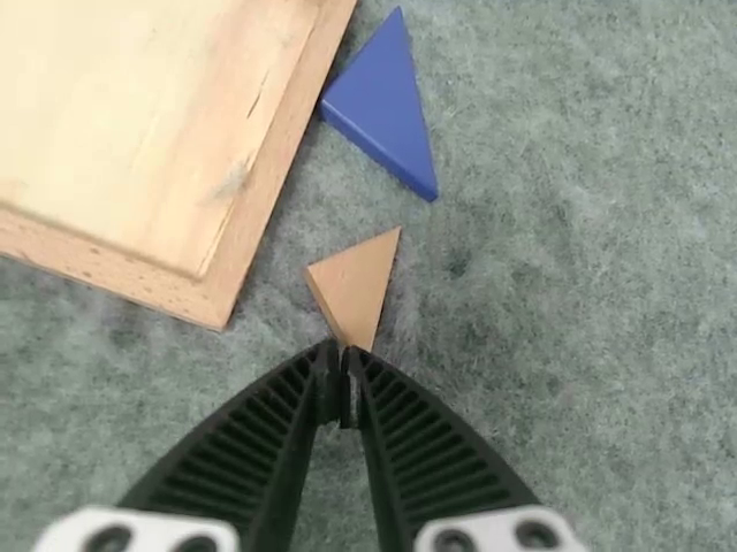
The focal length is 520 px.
how far away is point (536, 61) from the camera in this shot
A) 0.203 m
B) 0.433 m
Answer: A) 0.203 m
what depth is the wooden tray near (266, 173) at
A) 0.098 m
B) 0.064 m
C) 0.232 m
D) 0.151 m
Answer: D) 0.151 m
How far does the tan triangle near (355, 289) sit from the wooden tray near (266, 173)?
A) 0.195 m
B) 0.091 m
C) 0.043 m
D) 0.416 m
Answer: C) 0.043 m
Estimate the real-world distance between point (655, 344) and point (247, 194).
A) 0.319 m
B) 0.647 m
C) 0.157 m
Answer: C) 0.157 m
